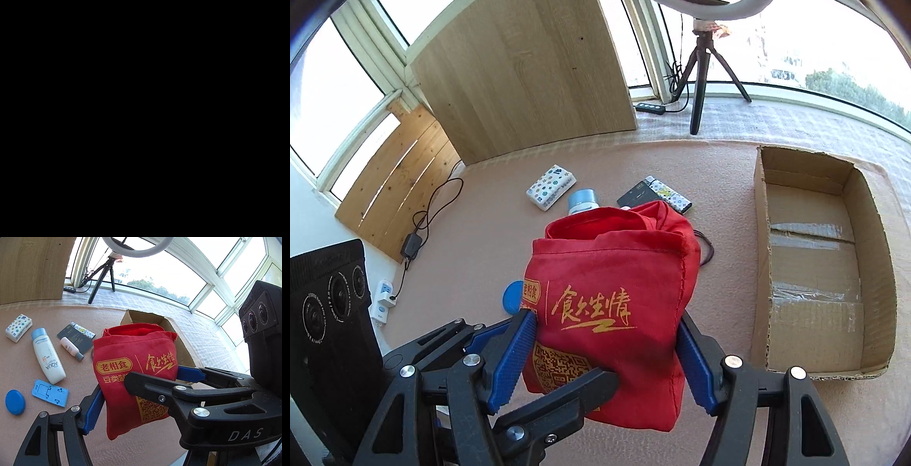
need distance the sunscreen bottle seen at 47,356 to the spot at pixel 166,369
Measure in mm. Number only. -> 226
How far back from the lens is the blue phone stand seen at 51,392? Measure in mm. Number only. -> 169
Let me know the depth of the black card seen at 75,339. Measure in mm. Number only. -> 268
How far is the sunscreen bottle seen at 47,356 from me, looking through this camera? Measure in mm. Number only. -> 186
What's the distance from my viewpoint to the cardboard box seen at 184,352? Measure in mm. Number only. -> 371
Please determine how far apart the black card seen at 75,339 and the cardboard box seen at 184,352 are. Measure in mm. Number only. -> 327
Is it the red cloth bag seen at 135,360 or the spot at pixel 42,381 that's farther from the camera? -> spot at pixel 42,381
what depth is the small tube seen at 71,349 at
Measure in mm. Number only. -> 235
